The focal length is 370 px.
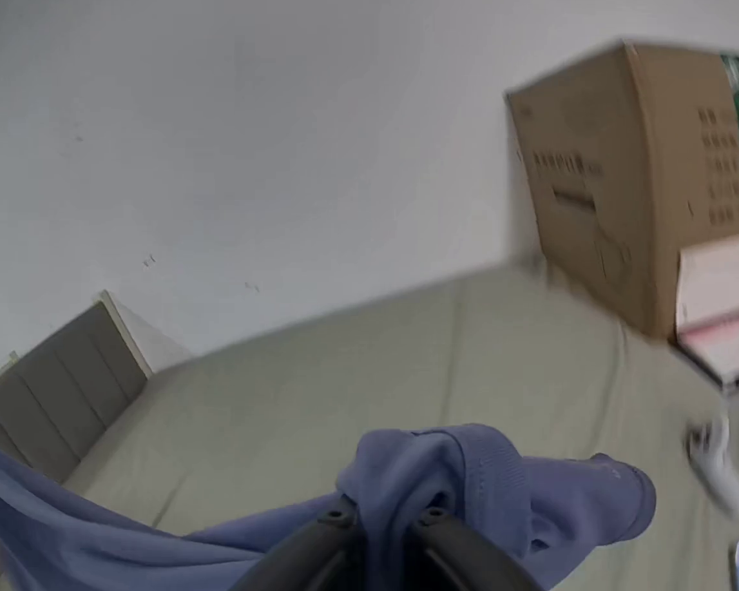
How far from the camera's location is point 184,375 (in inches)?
43.66

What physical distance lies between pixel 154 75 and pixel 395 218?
925mm

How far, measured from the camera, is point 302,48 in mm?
907

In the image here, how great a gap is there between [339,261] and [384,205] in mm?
219

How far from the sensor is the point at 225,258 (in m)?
1.140

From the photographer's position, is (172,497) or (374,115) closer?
(172,497)

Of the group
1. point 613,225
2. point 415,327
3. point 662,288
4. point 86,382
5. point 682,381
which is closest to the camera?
point 682,381

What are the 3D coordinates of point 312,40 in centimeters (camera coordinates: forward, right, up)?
(89.9, -16.6, 74.1)

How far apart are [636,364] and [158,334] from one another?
1.449 metres

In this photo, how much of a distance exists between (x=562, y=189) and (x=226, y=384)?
987 millimetres

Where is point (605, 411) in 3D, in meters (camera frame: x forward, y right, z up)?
(0.425, 0.332, -0.153)

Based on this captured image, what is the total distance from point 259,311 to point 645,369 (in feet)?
3.569

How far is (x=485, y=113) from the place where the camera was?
3.136 ft

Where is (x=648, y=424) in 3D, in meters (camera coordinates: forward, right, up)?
(0.372, 0.373, -0.159)

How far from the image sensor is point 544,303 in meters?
0.770

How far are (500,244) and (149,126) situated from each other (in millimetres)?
1188

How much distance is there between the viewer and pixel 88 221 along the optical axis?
3.596ft

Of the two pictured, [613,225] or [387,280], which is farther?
[387,280]

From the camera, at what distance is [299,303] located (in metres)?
1.180

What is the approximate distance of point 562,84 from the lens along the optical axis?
1.943 ft

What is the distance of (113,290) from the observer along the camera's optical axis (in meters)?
1.187

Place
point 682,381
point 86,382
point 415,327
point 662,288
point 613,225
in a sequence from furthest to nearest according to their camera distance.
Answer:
point 86,382, point 415,327, point 613,225, point 662,288, point 682,381

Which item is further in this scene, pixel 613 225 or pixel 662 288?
pixel 613 225
